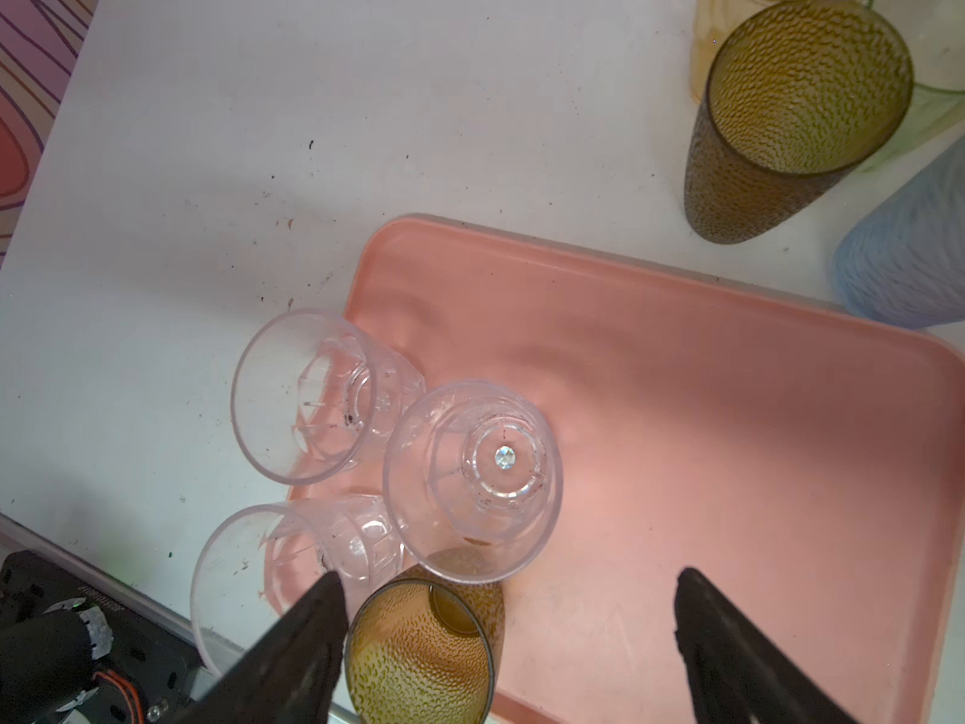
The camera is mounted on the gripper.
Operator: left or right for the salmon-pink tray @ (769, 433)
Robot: Confirmed: right.
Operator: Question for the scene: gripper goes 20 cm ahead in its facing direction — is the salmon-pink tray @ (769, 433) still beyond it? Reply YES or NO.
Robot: NO
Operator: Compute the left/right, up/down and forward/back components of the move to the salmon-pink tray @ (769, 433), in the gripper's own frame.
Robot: Go 16 cm right, 6 cm down and 14 cm forward.
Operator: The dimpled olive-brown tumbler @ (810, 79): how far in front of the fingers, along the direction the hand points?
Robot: Still 16 cm.
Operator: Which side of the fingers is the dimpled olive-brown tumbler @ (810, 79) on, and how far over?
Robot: It comes to 14 cm right.
